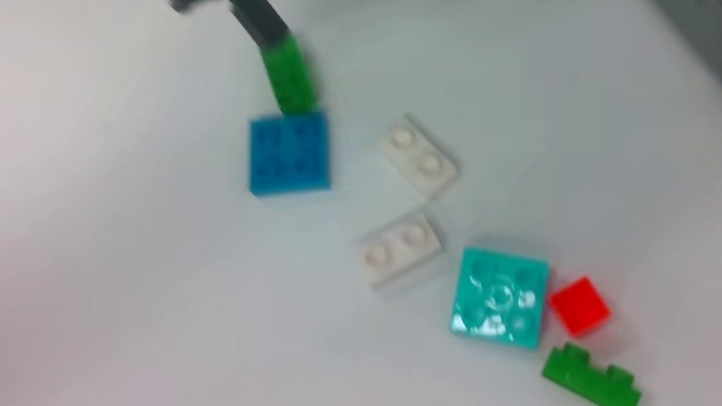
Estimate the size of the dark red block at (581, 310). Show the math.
Real size: about 1.6 cm
Opposite edges: (566, 288), (593, 327)
Size in the image = sqrt((593 - 566)^2 + (327 - 288)^2) = 47 px
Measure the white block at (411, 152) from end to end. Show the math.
Real size: about 3.2 cm
Opposite edges: (390, 131), (446, 187)
Size in the image = sqrt((446 - 390)^2 + (187 - 131)^2) = 79 px
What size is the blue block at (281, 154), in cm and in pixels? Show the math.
Real size: about 3.1 cm
Opposite edges: (250, 157), (327, 151)
Size in the image = sqrt((327 - 250)^2 + (157 - 151)^2) = 77 px
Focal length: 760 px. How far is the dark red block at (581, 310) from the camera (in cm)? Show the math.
Depth = focal length * real size / size in the image = 760 * 1.6 / 47 = 25.9 cm
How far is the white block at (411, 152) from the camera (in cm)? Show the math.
Depth = focal length * real size / size in the image = 760 * 3.2 / 79 = 30.8 cm
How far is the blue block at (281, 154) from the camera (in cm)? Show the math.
Depth = focal length * real size / size in the image = 760 * 3.1 / 77 = 30.6 cm
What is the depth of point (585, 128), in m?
0.30
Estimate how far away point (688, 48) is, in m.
0.30
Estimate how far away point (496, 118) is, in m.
0.30
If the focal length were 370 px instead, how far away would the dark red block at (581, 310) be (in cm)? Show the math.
Depth = focal length * real size / size in the image = 370 * 1.6 / 47 = 12.6 cm
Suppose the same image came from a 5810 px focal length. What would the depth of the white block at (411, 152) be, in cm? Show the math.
Depth = focal length * real size / size in the image = 5810 * 3.2 / 79 = 235.3 cm
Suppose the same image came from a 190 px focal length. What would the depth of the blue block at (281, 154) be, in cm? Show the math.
Depth = focal length * real size / size in the image = 190 * 3.1 / 77 = 7.6 cm
